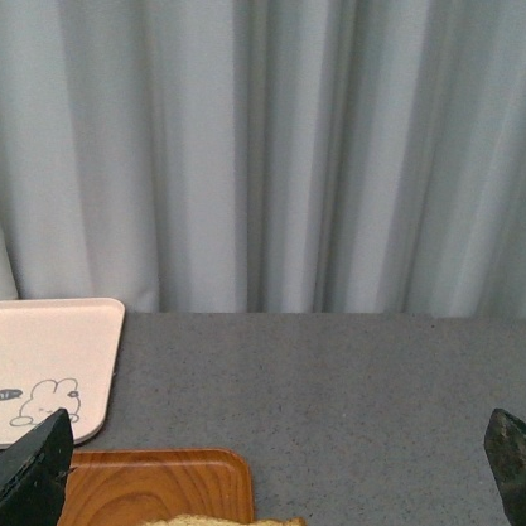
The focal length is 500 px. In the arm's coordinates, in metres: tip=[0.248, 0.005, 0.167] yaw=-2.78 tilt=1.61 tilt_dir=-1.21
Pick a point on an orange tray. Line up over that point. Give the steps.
Orange tray: pixel (119, 491)
Where the gripper would land: below the image
Gap right in the image: about -0.108 m
Gap up in the image: about 0.229 m
Image right, in the arm's axes = (cos(yaw), sin(yaw)) = (cos(-2.78), sin(-2.78)) = (-0.935, -0.354)
Image up, in the arm's axes = (-sin(yaw), cos(yaw)) = (0.354, -0.935)
Move = gap right * image right + gap up * image up = -0.108 * (-0.935, -0.354) + 0.229 * (0.354, -0.935) = (0.182, -0.176) m
New position = tip + move = (0.248, 0.005) + (0.182, -0.176) = (0.430, -0.171) m
Length of the move = sqrt(0.182^2 + (-0.176)^2) = 0.253 m
Lined up before moving (within 0.02 m)? 0.253 >= 0.02, so no
